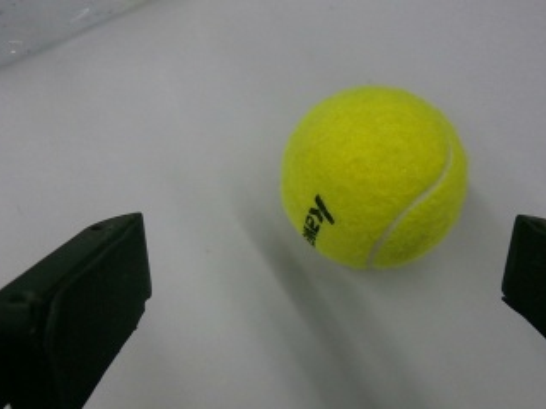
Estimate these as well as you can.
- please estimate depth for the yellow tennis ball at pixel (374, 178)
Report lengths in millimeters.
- 103 millimeters
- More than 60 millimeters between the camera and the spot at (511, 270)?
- yep
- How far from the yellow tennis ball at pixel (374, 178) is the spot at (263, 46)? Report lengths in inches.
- 4.9 inches
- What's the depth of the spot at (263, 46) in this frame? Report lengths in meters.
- 0.197 meters
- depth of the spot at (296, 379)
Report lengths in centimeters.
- 14.5 centimeters
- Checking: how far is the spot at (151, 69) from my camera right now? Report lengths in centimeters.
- 19.7 centimeters
